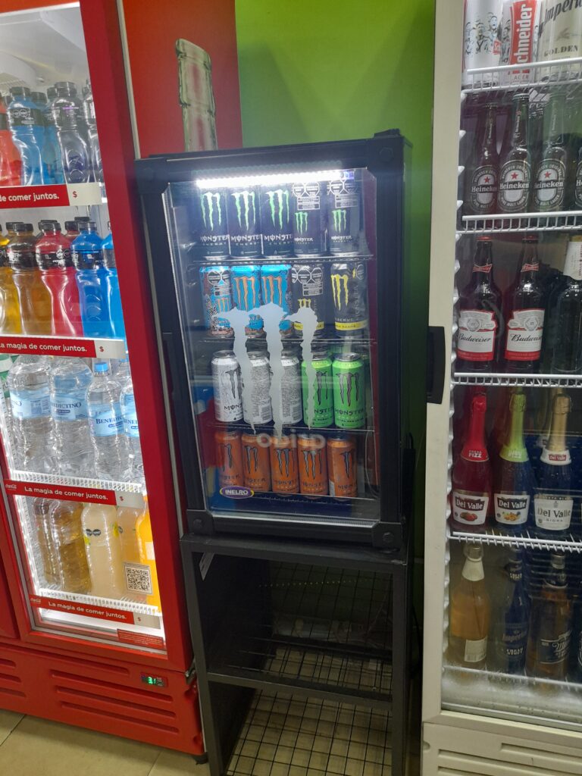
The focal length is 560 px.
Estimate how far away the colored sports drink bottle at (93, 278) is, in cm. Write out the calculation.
Edge pixels: (84, 219), (95, 338)
Physical span ≈ 28.9 cm
Span in the image = √((95 - 84)² + (338 - 219)²) = 120 px
Depth = focal length × physical span / span in the image = 560 × 28.9 / 120 = 134.9 cm
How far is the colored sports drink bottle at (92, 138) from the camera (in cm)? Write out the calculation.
Edge pixels: (85, 83), (98, 182)
Physical span ≈ 21.9 cm
Span in the image = √((98 - 85)² + (182 - 83)²) = 100 px
Depth = focal length × physical span / span in the image = 560 × 21.9 / 100 = 122.6 cm
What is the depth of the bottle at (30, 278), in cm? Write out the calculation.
Edge pixels: (19, 222), (42, 335)
Physical span ≈ 27.8 cm
Span in the image = √((42 - 19)² + (335 - 222)²) = 115 px
Depth = focal length × physical span / span in the image = 560 × 27.8 / 115 = 135.4 cm
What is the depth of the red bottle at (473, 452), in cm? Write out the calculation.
Edge pixels: (472, 395), (472, 530)
Physical span ≈ 30.3 cm
Span in the image = 530 - 395 = 135 px
Depth = focal length × physical span / span in the image = 560 × 30.3 / 135 = 125.7 cm
